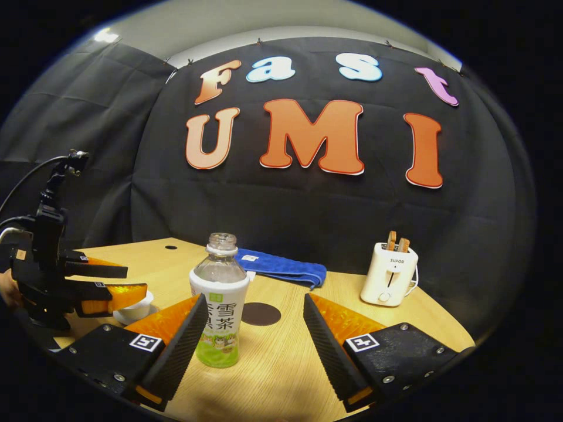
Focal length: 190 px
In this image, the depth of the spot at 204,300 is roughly 12.7 centimeters.
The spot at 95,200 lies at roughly 59.8 centimeters from the camera.
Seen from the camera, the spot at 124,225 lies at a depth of 73.7 centimeters.
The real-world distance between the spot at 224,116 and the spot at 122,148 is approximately 60.9 centimeters.
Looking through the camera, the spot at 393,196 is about 51.3 centimeters away.
